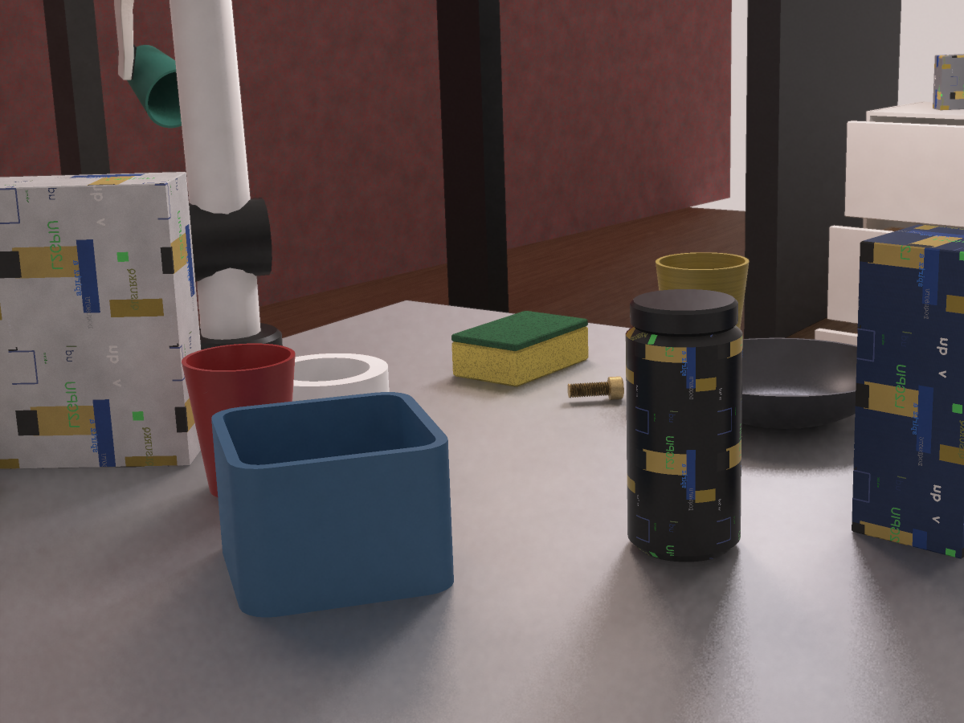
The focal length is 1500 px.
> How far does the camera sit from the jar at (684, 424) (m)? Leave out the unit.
0.85
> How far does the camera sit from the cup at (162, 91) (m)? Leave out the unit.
1.80
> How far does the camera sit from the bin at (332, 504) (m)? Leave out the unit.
0.81
